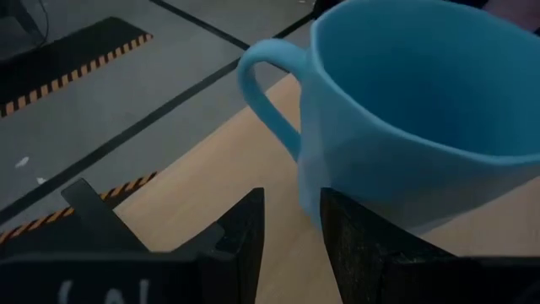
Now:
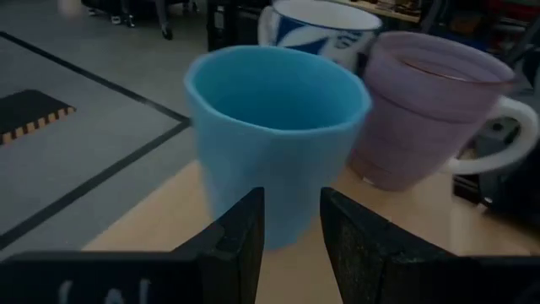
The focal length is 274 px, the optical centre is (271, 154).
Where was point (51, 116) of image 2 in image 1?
[133, 42]
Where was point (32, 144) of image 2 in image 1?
[120, 68]
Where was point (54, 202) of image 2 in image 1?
[143, 118]
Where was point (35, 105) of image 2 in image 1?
[119, 33]
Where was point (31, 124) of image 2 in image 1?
[118, 49]
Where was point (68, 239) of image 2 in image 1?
[157, 149]
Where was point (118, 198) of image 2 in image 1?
[194, 119]
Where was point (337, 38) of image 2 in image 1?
out of view
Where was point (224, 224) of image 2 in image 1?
on the gripper
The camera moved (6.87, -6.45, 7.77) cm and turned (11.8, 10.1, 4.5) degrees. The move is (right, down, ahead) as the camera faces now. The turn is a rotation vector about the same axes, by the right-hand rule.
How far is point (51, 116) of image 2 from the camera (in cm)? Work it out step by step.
Match in image 1: (133, 42)
Lens distortion: small
Without the rotation = (133, 42) rotated by (-11.8, -10.1, -4.5) degrees = (70, 108)
Shift in x = 70 − 51 = 19 px
Pixels from centre = 70 − 271 = -201 px
Depth = (focal length × move right − pixels from centre × move ahead) ÷ shift = (274 × 6.87 − (-201) × 7.77) ÷ 19 = (1882.38 − (-1561.77)) ÷ 19 = 3444.15 ÷ 19 = 181.3 cm
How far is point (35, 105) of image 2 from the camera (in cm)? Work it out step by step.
Match in image 1: (119, 33)
Lens distortion: small
Without the rotation = (119, 33) rotated by (-11.8, -10.1, -4.5) degrees = (54, 100)
Shift in x = 54 − 35 = 19 px
Pixels from centre = 54 − 271 = -217 px
Depth = (focal length × move right − pixels from centre × move ahead) ÷ shift = (274 × 6.87 − (-217) × 7.77) ÷ 19 = (1882.38 − (-1686.09)) ÷ 19 = 3568.47 ÷ 19 = 187.8 cm
